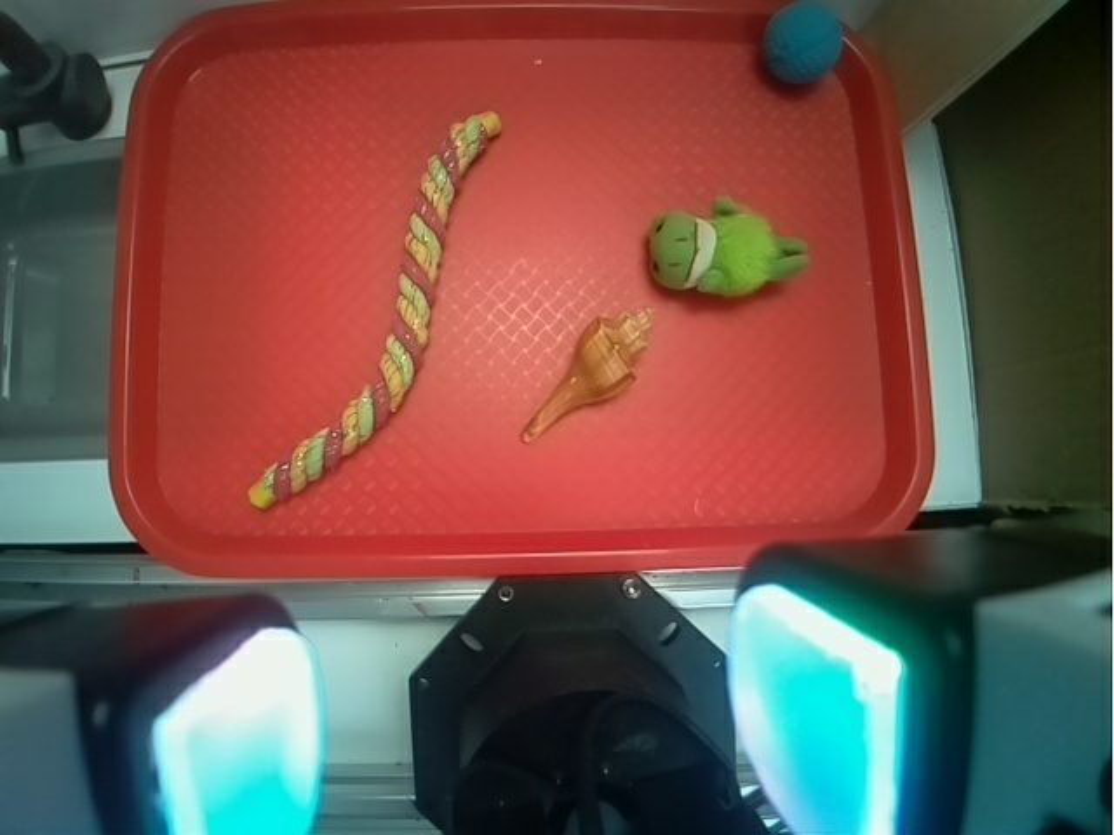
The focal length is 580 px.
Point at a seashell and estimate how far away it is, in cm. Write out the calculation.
Position in the image: (594, 371)
Opposite edges: (570, 366), (616, 394)
Span in the image = √((616 - 570)² + (394 - 366)²) = 54 px
Real span ≈ 2.6 cm
Depth = focal length × real span / span in the image = 580 × 2.6 / 54 = 27.9 cm
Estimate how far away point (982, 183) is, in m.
0.298
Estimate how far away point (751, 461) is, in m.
0.294
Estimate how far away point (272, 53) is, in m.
0.302
